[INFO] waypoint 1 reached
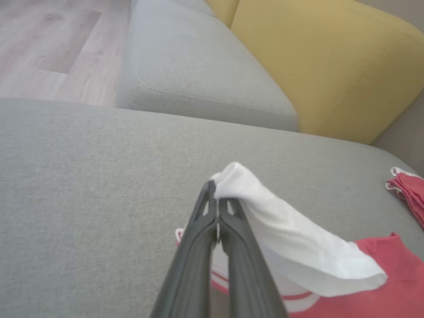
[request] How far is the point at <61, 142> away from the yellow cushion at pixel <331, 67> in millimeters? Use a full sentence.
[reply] The Euclidean distance from the point at <61, 142> to the yellow cushion at pixel <331, 67> measures 740mm.
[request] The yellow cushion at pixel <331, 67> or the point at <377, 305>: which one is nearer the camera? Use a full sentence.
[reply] Of the yellow cushion at pixel <331, 67> and the point at <377, 305>, the one in front from the camera's view is the point at <377, 305>.
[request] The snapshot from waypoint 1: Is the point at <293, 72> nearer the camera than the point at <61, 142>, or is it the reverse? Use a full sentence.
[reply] Between the point at <293, 72> and the point at <61, 142>, the one more in the foreground is the point at <61, 142>.
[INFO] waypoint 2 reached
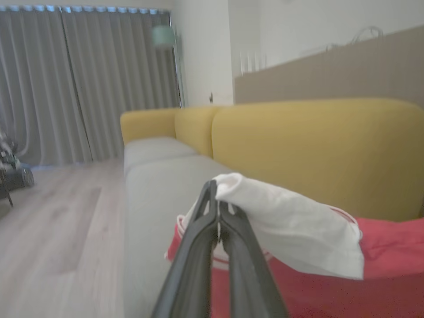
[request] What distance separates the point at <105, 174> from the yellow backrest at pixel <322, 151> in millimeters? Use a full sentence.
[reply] The Euclidean distance from the point at <105, 174> to the yellow backrest at pixel <322, 151> measures 2486mm.
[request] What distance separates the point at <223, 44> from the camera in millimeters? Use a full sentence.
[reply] Along the camera's viewing axis, the point at <223, 44> is 1827mm out.
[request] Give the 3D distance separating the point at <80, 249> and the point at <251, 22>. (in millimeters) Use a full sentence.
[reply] distance from the point at <80, 249> to the point at <251, 22> is roughly 1972mm
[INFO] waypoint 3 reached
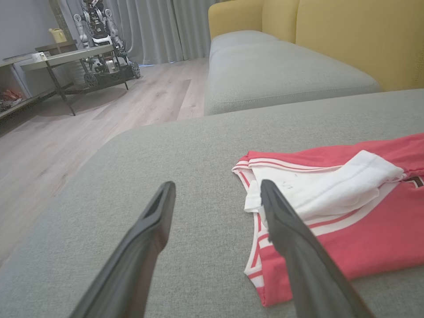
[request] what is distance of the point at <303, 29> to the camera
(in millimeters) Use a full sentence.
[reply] As far as I can tell, the point at <303, 29> is 1317mm from the camera.
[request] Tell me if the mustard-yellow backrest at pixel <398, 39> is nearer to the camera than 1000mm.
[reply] Yes
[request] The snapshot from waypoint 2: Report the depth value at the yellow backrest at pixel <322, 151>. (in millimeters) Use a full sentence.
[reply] From the lens, the yellow backrest at pixel <322, 151> is about 634mm away.
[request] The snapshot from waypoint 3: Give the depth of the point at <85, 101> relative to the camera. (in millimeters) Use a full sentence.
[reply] The point at <85, 101> lies at roughly 2229mm from the camera.
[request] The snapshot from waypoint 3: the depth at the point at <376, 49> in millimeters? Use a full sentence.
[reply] The point at <376, 49> appears at a camera distance of 695mm.
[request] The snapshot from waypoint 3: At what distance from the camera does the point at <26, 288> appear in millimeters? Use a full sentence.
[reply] From the lens, the point at <26, 288> is about 211mm away.
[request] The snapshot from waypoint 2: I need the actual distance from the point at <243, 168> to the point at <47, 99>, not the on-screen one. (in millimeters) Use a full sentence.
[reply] The distance separating the point at <243, 168> and the point at <47, 99> is roughly 3101mm.
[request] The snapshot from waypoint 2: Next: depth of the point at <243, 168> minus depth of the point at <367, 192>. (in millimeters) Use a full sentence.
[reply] The point at <243, 168> sits deeper in the scene than the point at <367, 192>, by 580mm.
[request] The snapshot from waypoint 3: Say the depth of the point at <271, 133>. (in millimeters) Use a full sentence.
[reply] Along the camera's viewing axis, the point at <271, 133> is 356mm out.
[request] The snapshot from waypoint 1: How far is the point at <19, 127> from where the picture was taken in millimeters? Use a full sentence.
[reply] Measured from the camera, the point at <19, 127> is 287mm away.
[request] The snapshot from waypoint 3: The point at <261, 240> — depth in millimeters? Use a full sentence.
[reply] Relative to the camera, the point at <261, 240> sits at a depth of 194mm.
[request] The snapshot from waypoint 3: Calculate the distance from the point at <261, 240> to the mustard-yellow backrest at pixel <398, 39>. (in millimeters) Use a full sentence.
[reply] Going straight from the point at <261, 240> to the mustard-yellow backrest at pixel <398, 39> covers 766mm.
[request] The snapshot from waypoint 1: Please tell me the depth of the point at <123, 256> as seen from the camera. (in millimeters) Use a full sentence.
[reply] As far as I can tell, the point at <123, 256> is 202mm from the camera.
